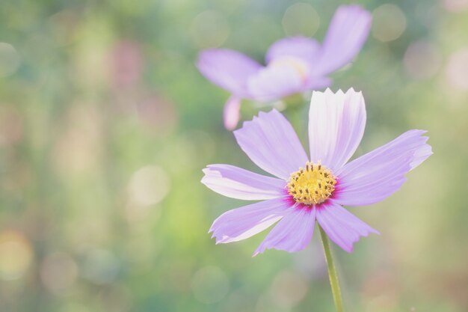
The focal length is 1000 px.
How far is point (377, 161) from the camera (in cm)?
26.9
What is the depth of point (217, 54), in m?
0.43
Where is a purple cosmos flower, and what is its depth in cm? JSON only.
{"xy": [312, 176], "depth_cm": 30.3}
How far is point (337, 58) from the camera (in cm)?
41.4
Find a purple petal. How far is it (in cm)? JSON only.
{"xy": [380, 170], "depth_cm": 26.5}
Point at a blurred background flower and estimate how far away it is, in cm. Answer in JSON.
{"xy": [286, 60], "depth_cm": 45.6}
